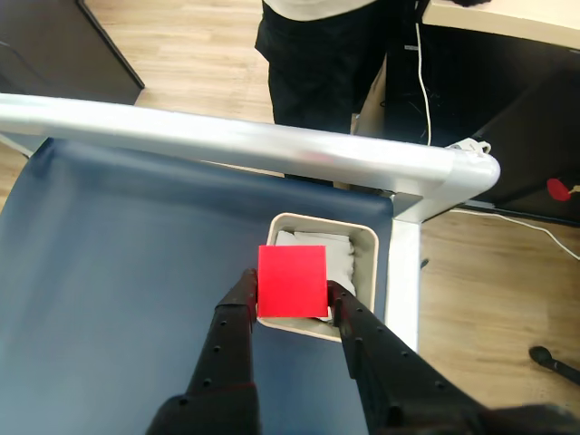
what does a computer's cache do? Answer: it keeps recently or often used data close by so it can be reached faster.
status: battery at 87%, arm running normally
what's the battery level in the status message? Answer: the battery is at 87%.
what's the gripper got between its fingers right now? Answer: it looks like it's holding a bright red block.
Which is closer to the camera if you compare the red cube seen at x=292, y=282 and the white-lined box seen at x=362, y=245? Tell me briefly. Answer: The red cube is in front.
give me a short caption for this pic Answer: robot gripper with a red cube above a bin
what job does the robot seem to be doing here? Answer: it seems to be moving a red cube into or out of a small pale container.
